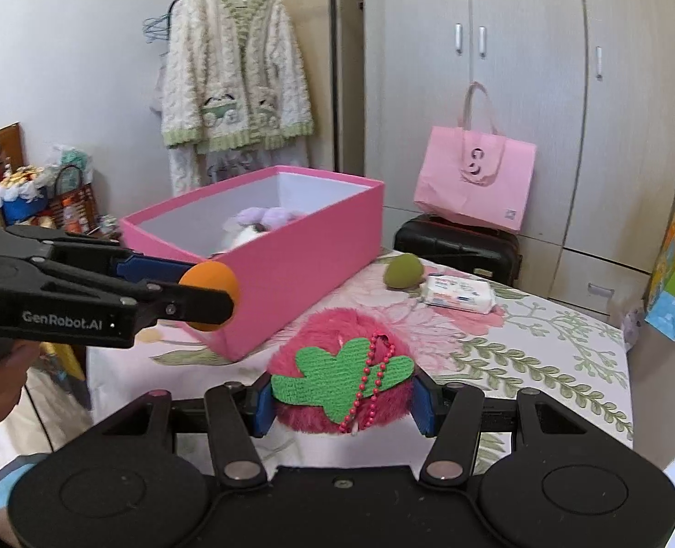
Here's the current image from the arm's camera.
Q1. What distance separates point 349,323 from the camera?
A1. Approximately 0.134 m.

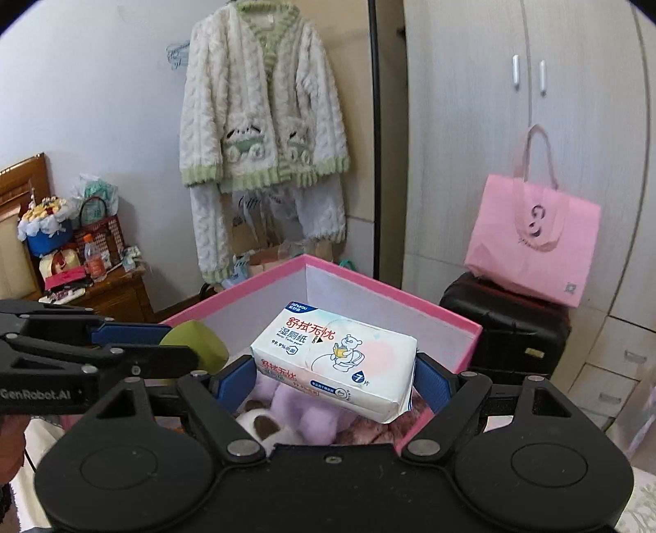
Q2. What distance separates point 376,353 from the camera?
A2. Approximately 0.130 m.

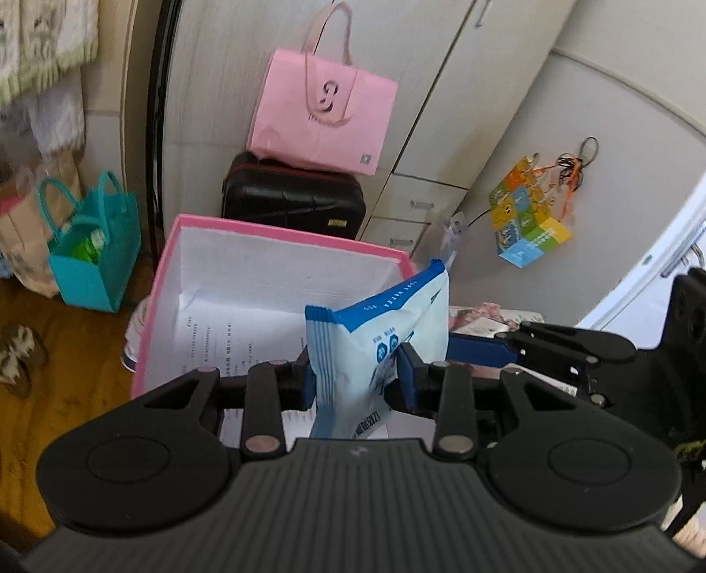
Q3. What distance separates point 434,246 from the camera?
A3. Approximately 1.243 m.

